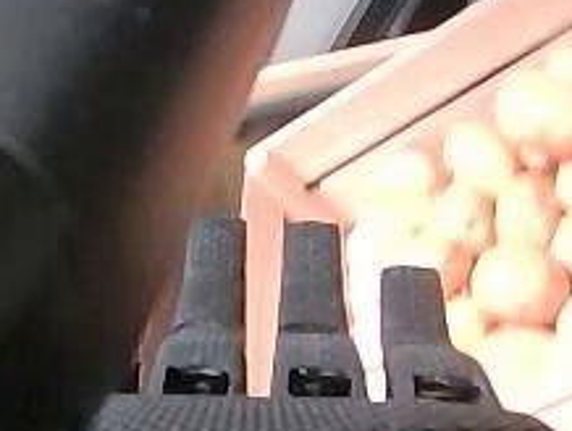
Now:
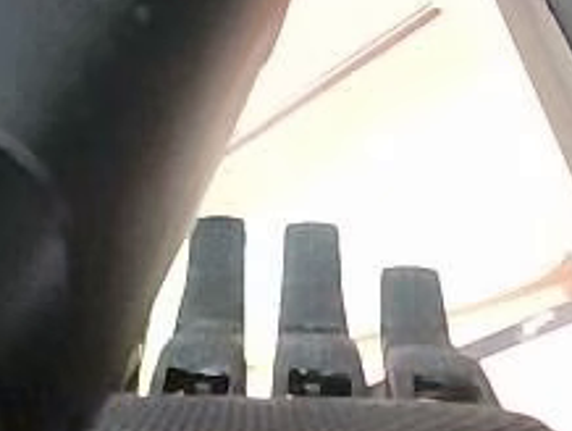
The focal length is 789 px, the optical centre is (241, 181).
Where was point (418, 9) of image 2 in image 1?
out of view
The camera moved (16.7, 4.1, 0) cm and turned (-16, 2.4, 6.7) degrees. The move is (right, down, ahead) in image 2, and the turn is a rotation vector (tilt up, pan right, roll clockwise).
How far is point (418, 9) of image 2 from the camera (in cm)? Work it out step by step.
Match in image 1: out of view, so can't triangulate
Estimated depth ≈ 37.4 cm
